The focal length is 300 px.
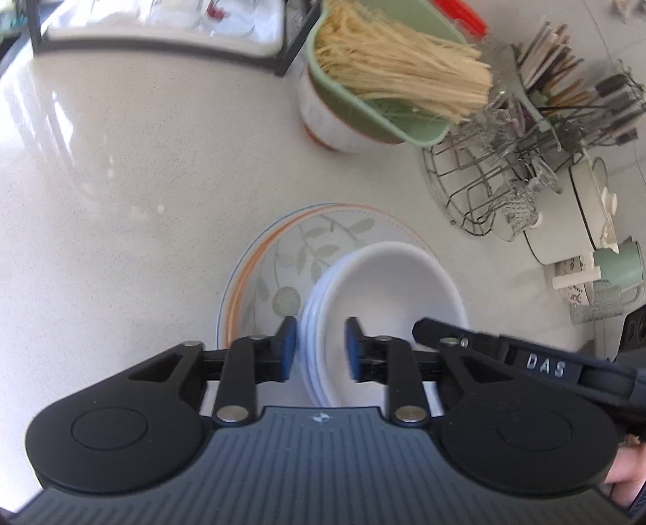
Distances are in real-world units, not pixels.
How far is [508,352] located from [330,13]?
0.809ft

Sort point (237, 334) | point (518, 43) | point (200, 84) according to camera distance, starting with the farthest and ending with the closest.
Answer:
point (518, 43) → point (200, 84) → point (237, 334)

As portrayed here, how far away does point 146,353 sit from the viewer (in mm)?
165

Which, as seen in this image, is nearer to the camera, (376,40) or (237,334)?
(237,334)

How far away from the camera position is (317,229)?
207 millimetres

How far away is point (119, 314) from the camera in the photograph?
162mm

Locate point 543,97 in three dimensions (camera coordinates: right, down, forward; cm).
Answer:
(37.5, -26.4, 35.6)

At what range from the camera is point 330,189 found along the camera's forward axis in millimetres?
273

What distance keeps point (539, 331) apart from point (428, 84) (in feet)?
1.577

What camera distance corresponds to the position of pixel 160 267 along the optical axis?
0.605 ft

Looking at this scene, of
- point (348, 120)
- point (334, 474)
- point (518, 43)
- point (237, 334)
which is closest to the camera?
point (334, 474)

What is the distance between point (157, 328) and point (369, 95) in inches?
9.03

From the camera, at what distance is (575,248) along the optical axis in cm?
41.2

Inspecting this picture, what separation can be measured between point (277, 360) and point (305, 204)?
0.578 feet

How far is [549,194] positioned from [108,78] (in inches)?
25.89

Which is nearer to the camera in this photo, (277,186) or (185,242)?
(185,242)

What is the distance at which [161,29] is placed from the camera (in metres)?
0.206

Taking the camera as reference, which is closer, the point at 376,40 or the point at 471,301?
the point at 376,40

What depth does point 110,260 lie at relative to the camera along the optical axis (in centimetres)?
16.7

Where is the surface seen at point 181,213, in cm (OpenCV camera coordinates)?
(-10.2, -2.9, 20.1)

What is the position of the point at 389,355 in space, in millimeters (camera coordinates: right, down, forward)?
(22, 33, 92)

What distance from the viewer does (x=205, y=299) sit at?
0.640 ft

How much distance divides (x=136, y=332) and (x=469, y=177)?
17.94 inches
